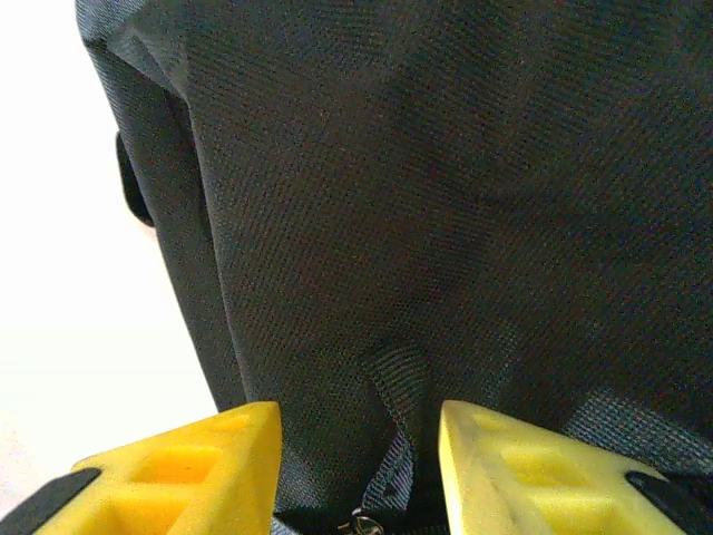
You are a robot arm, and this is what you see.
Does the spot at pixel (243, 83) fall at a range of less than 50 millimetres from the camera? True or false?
False.
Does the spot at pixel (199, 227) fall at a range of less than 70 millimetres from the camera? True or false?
False.
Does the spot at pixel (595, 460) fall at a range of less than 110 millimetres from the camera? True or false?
True.
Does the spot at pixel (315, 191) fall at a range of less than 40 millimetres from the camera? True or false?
False.
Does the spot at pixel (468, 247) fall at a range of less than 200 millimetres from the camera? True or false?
True.
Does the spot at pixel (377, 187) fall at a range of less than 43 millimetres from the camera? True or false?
False.
